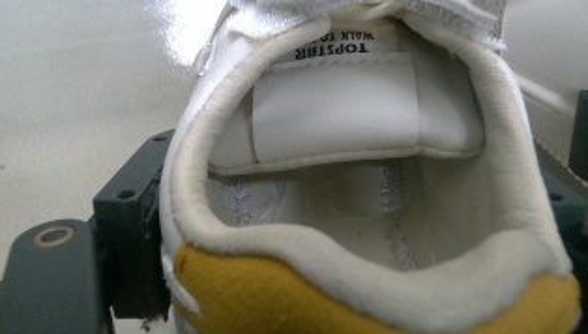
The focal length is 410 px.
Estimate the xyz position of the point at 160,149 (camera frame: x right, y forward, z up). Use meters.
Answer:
(-0.031, 0.094, 0.004)

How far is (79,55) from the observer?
18.9 cm

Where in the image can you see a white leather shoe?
(349, 164)

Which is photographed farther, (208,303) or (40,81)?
(40,81)

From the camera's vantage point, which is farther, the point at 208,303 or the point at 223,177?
the point at 223,177

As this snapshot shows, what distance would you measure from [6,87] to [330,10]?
0.529ft

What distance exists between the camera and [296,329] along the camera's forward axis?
5.2 centimetres

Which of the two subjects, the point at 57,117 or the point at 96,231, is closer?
the point at 96,231

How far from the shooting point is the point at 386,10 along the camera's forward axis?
0.08 metres

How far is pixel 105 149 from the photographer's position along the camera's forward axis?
158 millimetres

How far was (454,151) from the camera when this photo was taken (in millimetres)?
75

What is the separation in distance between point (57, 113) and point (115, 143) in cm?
3.0

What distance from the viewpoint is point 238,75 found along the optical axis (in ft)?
0.24

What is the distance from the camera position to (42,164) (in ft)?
0.49

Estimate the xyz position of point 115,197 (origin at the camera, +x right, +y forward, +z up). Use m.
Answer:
(-0.033, 0.074, -0.006)

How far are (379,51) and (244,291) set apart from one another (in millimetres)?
53

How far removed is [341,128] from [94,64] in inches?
6.05

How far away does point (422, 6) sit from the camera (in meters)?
0.07
